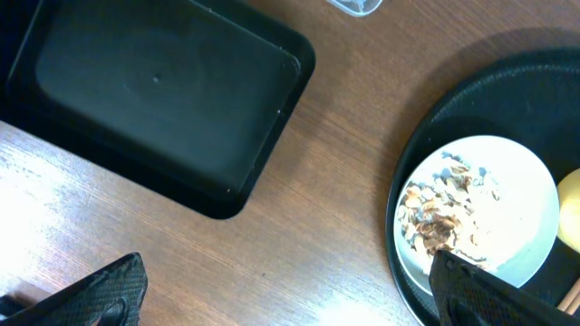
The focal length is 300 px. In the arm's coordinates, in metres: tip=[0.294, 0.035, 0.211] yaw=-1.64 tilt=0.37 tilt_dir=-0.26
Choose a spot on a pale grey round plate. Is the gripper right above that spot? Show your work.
Pale grey round plate: pixel (521, 217)
Where the gripper would land: (274, 175)
Offset right in the image ~ 0.283 m
Offset up in the image ~ -0.047 m
Image right, in the arm's axes = (cos(yaw), sin(yaw)) = (cos(-1.64), sin(-1.64)) = (-0.069, -0.998)
Image up, in the arm's axes = (-sin(yaw), cos(yaw)) = (0.998, -0.069)
Move = offset right * image right + offset up * image up = 0.283 * (-0.069, -0.998) + (-0.047) * (0.998, -0.069) = (-0.066, -0.279) m
New position = tip + move = (0.294, 0.035) + (-0.066, -0.279) = (0.228, -0.244) m
Length of the move = sqrt((-0.066)**2 + (-0.279)**2) = 0.287 m
Lined up (within 0.02 m)? 0.287 >= 0.02, so no
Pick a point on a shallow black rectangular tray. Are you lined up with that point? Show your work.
Shallow black rectangular tray: pixel (155, 91)
Where the gripper would land: (274, 175)
Offset right in the image ~ -0.123 m
Offset up in the image ~ 0.088 m
Image right, in the arm's axes = (cos(yaw), sin(yaw)) = (cos(-1.64), sin(-1.64)) = (-0.069, -0.998)
Image up, in the arm's axes = (-sin(yaw), cos(yaw)) = (0.998, -0.069)
Move = offset right * image right + offset up * image up = -0.123 * (-0.069, -0.998) + 0.088 * (0.998, -0.069) = (0.096, 0.117) m
New position = tip + move = (0.294, 0.035) + (0.096, 0.117) = (0.390, 0.152) m
Length of the move = sqrt(0.096**2 + 0.117**2) = 0.151 m
Lined up (within 0.02 m)? 0.151 >= 0.02, so no
